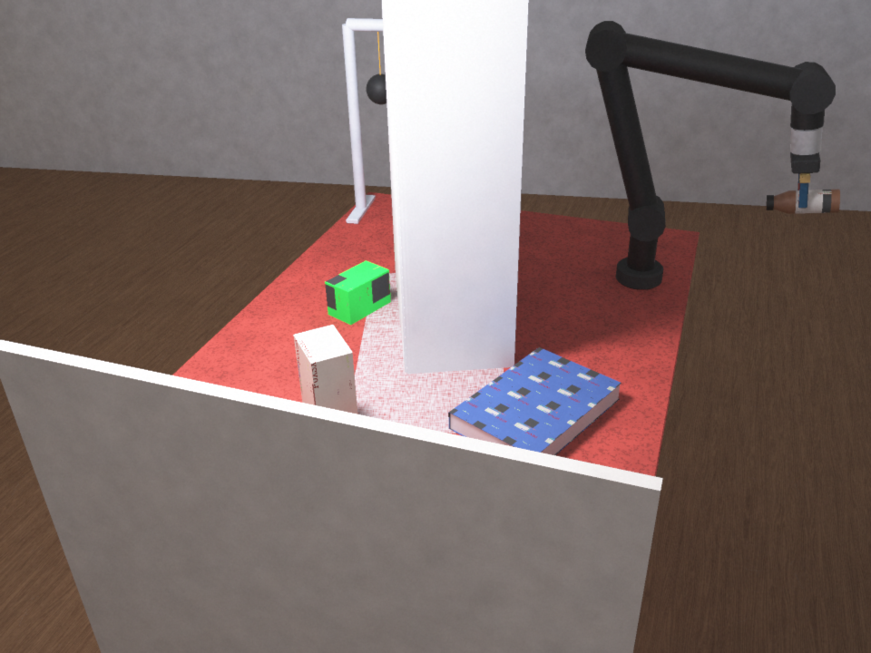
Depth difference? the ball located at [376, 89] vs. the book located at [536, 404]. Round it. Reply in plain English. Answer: Just about 55 centimetres.
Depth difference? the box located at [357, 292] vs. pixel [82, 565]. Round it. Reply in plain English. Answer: Just about 30 centimetres.
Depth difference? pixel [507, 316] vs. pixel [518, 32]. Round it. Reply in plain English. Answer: Just about 25 centimetres.
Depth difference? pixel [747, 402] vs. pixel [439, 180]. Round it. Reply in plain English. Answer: Just about 146 centimetres.
